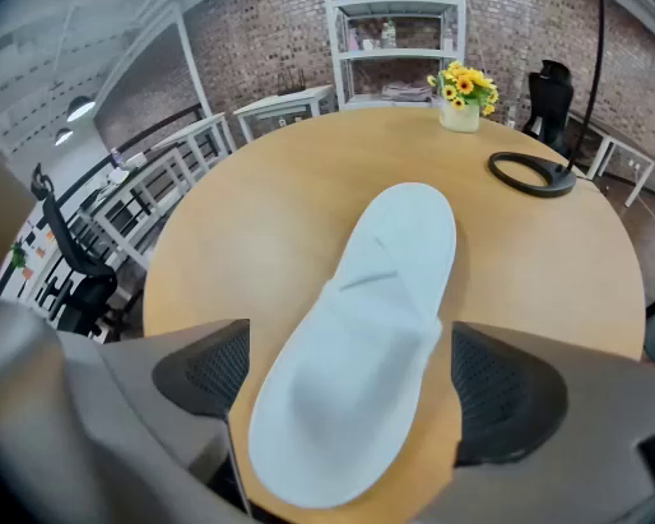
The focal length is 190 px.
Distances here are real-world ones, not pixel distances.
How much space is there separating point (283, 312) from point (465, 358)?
6.29 inches

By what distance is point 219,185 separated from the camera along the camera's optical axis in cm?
40.5

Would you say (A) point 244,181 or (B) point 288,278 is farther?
(A) point 244,181

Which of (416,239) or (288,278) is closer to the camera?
(416,239)

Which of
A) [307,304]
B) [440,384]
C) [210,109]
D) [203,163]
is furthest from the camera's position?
[210,109]

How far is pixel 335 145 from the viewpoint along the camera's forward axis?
412mm

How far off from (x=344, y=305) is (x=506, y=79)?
8.715 ft

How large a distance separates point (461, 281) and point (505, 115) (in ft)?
8.53

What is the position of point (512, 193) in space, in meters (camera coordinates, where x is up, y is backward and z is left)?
(0.103, -0.213, -0.298)

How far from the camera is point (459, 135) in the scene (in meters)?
0.36

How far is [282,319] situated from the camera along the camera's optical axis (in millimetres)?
186

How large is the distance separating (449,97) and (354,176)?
1.184ft

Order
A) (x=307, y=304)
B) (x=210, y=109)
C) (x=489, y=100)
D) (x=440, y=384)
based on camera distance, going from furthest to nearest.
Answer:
(x=210, y=109), (x=489, y=100), (x=307, y=304), (x=440, y=384)

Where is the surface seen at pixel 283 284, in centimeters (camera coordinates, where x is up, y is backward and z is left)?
(-2.5, -20.9, 4.7)

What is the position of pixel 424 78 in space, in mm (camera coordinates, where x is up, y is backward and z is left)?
(1840, -1256, -939)

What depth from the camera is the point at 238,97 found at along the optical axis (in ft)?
6.45

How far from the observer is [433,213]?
13.6cm

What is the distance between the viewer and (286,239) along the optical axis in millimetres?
251

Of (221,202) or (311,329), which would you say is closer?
(311,329)

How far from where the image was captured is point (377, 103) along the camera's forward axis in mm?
1240

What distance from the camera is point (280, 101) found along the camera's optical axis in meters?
1.26

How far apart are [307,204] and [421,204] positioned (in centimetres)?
18.6

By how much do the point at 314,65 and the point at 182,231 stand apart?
91.76 inches
